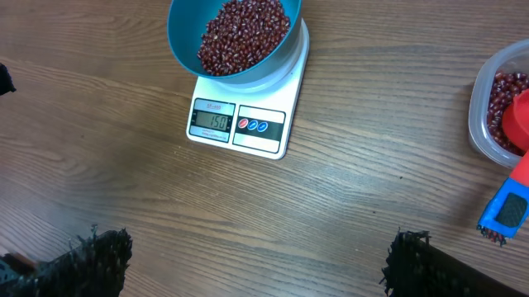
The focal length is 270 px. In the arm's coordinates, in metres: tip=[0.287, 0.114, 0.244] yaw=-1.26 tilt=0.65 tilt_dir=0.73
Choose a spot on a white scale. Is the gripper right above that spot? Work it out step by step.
White scale: at (241, 115)
Where the gripper would land: (324, 206)
Gap right in the picture ≈ -0.106 m
Gap up in the picture ≈ 0.121 m
Picture right, in the arm's axes = (cos(yaw), sin(yaw)) = (cos(-1.26), sin(-1.26)) = (0.306, -0.952)
Picture up, in the arm's axes = (-sin(yaw), cos(yaw)) = (0.952, 0.306)
Move = gap right × picture right + gap up × picture up = -0.106 × (0.306, -0.952) + 0.121 × (0.952, 0.306) = (0.083, 0.138) m
Goal = tip + move = (0.287, 0.114) + (0.083, 0.138) = (0.370, 0.252) m
Length of the move = √(0.083² + 0.138²) = 0.161 m
Lined up (within 0.02 m)? 0.161 ≥ 0.02, so no
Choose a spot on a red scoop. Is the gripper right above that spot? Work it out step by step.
Red scoop: at (515, 120)
Where the gripper would land: (324, 206)
Gap right in the picture ≈ 0.173 m
Gap up in the picture ≈ 0.081 m
Picture right, in the arm's axes = (cos(yaw), sin(yaw)) = (cos(-1.26), sin(-1.26)) = (0.306, -0.952)
Picture up, in the arm's axes = (-sin(yaw), cos(yaw)) = (0.952, 0.306)
Move = gap right × picture right + gap up × picture up = 0.173 × (0.306, -0.952) + 0.081 × (0.952, 0.306) = (0.130, -0.140) m
Goal = tip + move = (0.287, 0.114) + (0.130, -0.140) = (0.417, -0.026) m
Length of the move = √(0.130² + (-0.140)²) = 0.191 m
Lined up (within 0.02 m)? 0.191 ≥ 0.02, so no
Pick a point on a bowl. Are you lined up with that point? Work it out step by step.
Bowl: at (509, 60)
Where the gripper would land: (324, 206)
Gap right in the picture ≈ 0.176 m
Gap up in the picture ≈ 0.138 m
Picture right, in the arm's axes = (cos(yaw), sin(yaw)) = (cos(-1.26), sin(-1.26)) = (0.306, -0.952)
Picture up, in the arm's axes = (-sin(yaw), cos(yaw)) = (0.952, 0.306)
Move = gap right × picture right + gap up × picture up = 0.176 × (0.306, -0.952) + 0.138 × (0.952, 0.306) = (0.185, -0.125) m
Goal = tip + move = (0.287, 0.114) + (0.185, -0.125) = (0.472, -0.011) m
Length of the move = √(0.185² + (-0.125)²) = 0.223 m
Lined up (within 0.02 m)? 0.223 ≥ 0.02, so no
